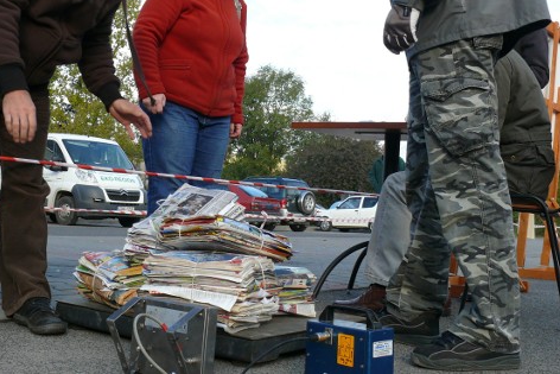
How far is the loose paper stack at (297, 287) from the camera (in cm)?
342.8
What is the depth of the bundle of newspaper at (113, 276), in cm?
345.5
